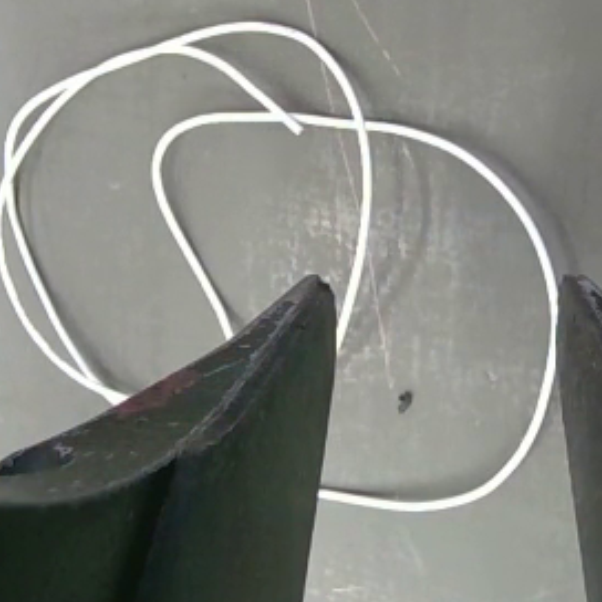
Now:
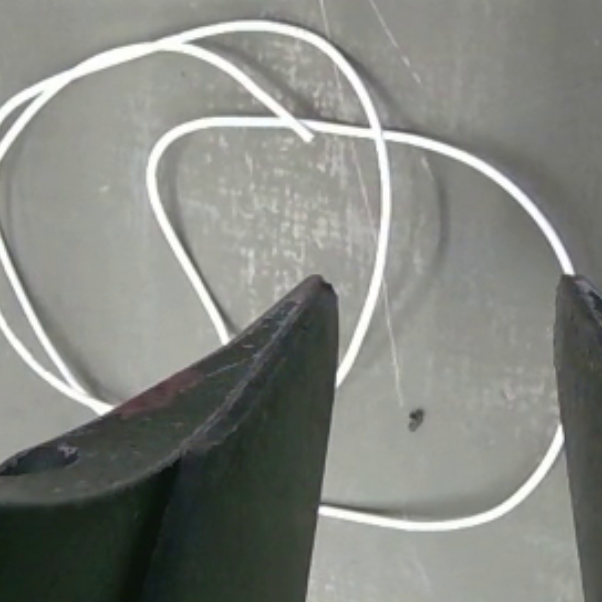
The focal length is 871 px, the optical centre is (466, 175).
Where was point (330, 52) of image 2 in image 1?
[317, 49]
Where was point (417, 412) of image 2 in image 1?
[405, 394]
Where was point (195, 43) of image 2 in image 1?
[194, 45]
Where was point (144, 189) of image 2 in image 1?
[151, 184]
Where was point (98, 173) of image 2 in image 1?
[109, 172]
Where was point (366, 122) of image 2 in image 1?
[350, 114]
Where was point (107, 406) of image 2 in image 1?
[119, 396]
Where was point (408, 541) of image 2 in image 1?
[401, 522]
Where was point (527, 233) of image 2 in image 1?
[502, 216]
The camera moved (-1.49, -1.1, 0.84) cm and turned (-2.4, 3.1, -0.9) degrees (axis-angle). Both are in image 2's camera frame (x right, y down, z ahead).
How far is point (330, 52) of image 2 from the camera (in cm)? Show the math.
Same point in image 1: (317, 49)
Lens distortion: small
Without the rotation = (317, 49) rotated by (2.4, -3.1, 0.9) degrees = (269, 7)
Disparity in x = 269 - 330 = -61 px
Pixels from centre = 269 - 466 = -197 px
Depth = (focal length · move right - pixels from centre · move ahead) / disparity = (871 · (-1.49) - (-197) · 0.84) / (-61) = (-1297.79 - (-165.48)) / (-61) = -1132.31 / (-61) = 18.6 cm
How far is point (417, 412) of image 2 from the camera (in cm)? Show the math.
Same point in image 1: (405, 394)
Lens distortion: small
Without the rotation = (405, 394) rotated by (2.4, -3.1, 0.9) degrees = (355, 355)
Disparity in x = 355 - 417 = -62 px
Pixels from centre = 355 - 466 = -111 px
Depth = (focal length · move right - pixels from centre · move ahead) / disparity = (871 · (-1.49) - (-111) · 0.84) / (-62) = (-1297.79 - (-93.24)) / (-62) = -1204.55 / (-62) = 19.4 cm
